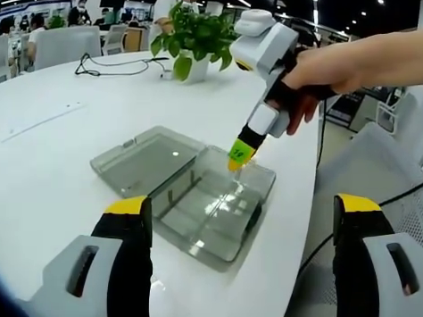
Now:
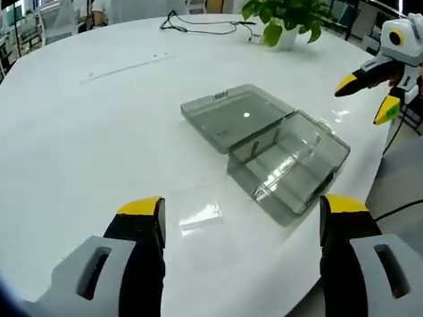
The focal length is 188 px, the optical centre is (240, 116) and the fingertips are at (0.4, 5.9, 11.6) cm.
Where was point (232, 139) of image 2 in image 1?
[145, 190]
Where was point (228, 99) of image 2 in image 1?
[137, 146]
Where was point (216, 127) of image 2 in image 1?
[127, 180]
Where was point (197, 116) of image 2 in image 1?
[107, 171]
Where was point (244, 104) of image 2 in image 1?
[154, 149]
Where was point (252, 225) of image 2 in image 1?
[189, 277]
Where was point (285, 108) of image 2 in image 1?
[196, 146]
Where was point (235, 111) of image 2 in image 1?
[145, 158]
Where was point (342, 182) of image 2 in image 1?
[276, 211]
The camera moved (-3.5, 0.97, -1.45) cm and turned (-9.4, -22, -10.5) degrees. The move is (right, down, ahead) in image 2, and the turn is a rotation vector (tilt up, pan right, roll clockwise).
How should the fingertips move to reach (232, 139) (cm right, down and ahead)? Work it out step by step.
Same point in image 1: (145, 190)
Lens distortion: too large to triangulate
Estimated depth ≈ 25.4 cm
Right of the camera ≈ -1.2 cm
Down from the camera ≈ 3.2 cm
From the fingertips = (right, down, depth) - fingertips = (-1.2, 3.2, 25.4) - (0.4, 5.9, 11.6) = (-1.6, -2.7, 13.8) cm
Would closing now pinch that exact spot? no
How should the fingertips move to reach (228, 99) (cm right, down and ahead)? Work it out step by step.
Same point in image 1: (137, 146)
Lens distortion: too large to triangulate
Estimated depth ≈ 33.8 cm
Right of the camera ≈ -2.3 cm
Down from the camera ≈ -3.0 cm
From the fingertips = (right, down, depth) - fingertips = (-2.3, -3.0, 33.8) - (0.4, 5.9, 11.6) = (-2.7, -8.9, 22.2) cm
Would closing now pinch that exact spot? no
